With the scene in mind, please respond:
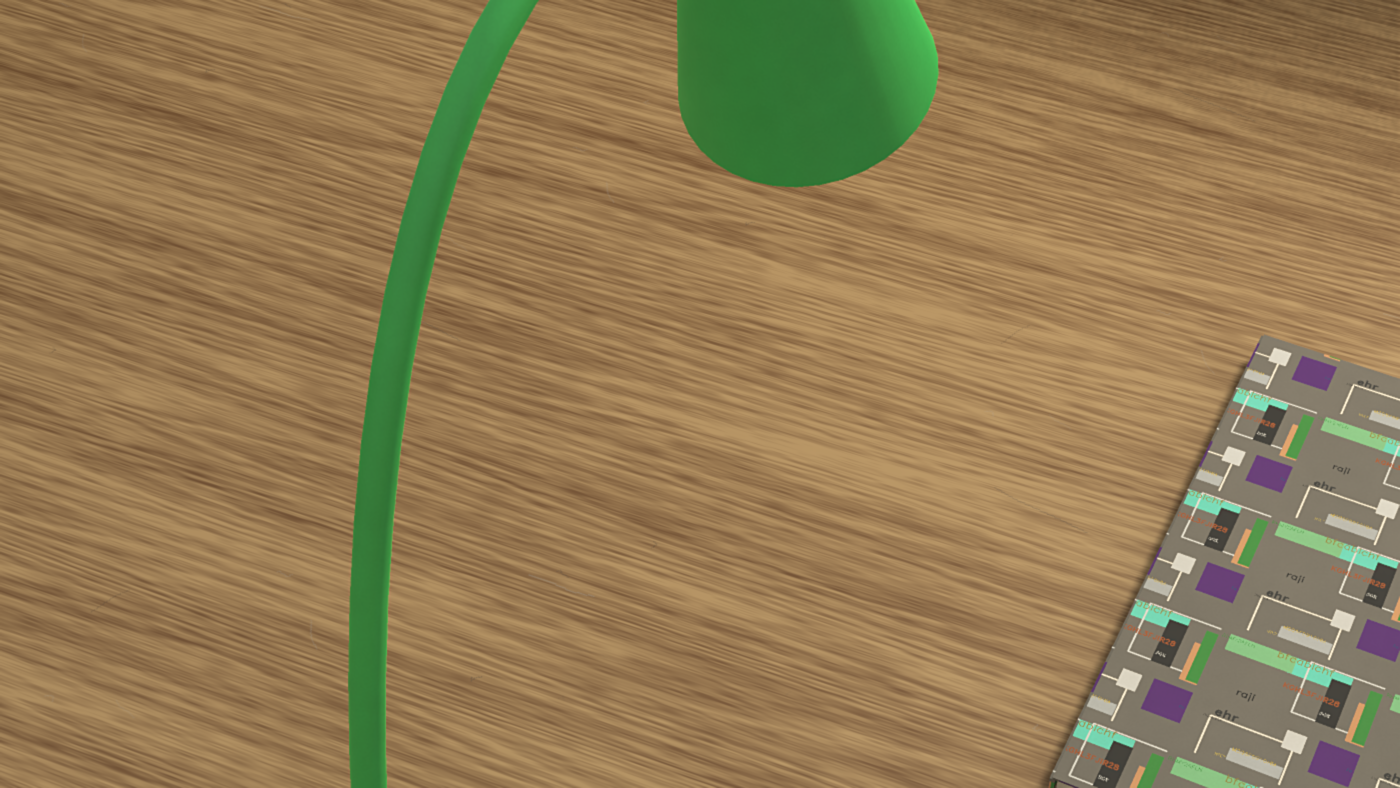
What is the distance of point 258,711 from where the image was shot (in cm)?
89.0

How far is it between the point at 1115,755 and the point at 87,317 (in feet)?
1.506

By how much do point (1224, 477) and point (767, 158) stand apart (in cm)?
35.8

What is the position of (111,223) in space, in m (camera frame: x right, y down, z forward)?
(-0.253, -0.073, 1.070)

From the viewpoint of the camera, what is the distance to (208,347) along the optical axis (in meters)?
1.018

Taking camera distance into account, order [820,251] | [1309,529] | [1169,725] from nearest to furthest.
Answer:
[1169,725], [1309,529], [820,251]

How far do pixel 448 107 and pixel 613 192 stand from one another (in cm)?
54.0

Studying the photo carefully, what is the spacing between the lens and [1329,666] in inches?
35.12

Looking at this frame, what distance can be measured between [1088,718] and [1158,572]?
0.246 ft

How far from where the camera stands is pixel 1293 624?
905 millimetres

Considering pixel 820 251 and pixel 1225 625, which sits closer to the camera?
pixel 1225 625

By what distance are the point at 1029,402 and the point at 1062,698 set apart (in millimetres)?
148

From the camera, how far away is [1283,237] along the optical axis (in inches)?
42.13

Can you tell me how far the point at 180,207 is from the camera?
42.42 inches

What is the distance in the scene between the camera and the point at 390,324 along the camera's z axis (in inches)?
22.31

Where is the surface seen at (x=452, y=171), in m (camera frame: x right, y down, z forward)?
(-0.055, -0.049, 0.552)

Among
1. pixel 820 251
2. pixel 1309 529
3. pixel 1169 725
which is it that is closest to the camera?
pixel 1169 725

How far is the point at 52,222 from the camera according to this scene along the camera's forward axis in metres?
1.070

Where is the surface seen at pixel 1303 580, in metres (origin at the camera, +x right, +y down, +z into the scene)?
(0.223, 0.069, 0.920)

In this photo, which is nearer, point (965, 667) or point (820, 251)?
point (965, 667)

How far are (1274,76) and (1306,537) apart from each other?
11.59 inches

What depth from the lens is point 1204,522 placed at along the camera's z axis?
93.9 centimetres
